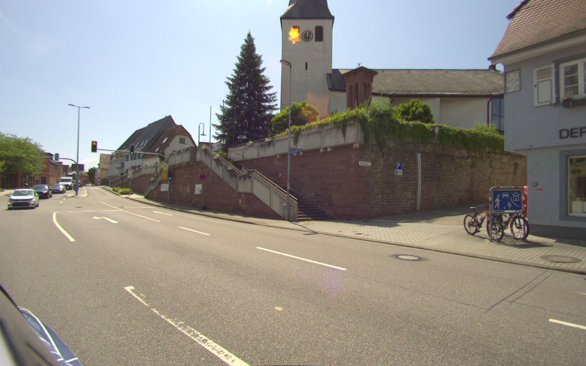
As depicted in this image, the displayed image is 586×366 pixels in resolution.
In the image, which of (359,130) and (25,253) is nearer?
(25,253)

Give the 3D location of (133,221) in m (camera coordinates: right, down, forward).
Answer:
(-7.96, 1.97, 15.61)

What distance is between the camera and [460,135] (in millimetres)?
20535

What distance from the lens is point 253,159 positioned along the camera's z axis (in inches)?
968

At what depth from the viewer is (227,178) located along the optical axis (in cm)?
2219

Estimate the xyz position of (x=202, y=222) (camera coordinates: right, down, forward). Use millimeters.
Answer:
(-4639, 2117, 16383)

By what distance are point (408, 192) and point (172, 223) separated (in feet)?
43.5

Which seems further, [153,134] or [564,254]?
[153,134]

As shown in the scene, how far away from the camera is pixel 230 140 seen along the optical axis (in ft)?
111

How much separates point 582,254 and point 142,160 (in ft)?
237

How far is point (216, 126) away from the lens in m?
33.9

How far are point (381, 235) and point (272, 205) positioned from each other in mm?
7854

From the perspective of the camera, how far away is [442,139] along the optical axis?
65.0 ft

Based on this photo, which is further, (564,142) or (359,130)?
(359,130)

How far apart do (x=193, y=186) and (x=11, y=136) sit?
176ft

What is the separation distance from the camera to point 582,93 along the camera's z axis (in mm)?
8973

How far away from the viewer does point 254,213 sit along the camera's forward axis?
63.3 feet

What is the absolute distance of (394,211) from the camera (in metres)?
17.4

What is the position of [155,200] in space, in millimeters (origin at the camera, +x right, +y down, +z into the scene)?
(-17134, 2276, 39122)

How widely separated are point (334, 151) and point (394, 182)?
382cm

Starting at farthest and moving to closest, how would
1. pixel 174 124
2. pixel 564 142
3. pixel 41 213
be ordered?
pixel 174 124 > pixel 41 213 > pixel 564 142

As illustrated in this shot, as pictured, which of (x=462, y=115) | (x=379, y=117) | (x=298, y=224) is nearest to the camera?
(x=298, y=224)

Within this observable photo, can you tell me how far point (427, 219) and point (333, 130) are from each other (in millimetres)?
6624
